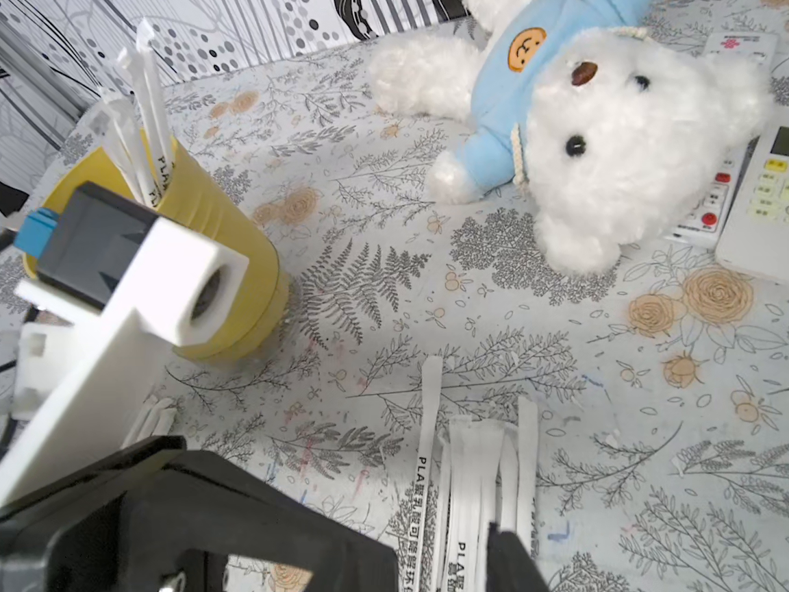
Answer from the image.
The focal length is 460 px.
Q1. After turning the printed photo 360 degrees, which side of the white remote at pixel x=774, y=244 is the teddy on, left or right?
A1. Left

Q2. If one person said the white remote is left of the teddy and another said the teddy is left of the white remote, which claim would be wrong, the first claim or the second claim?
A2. The first claim

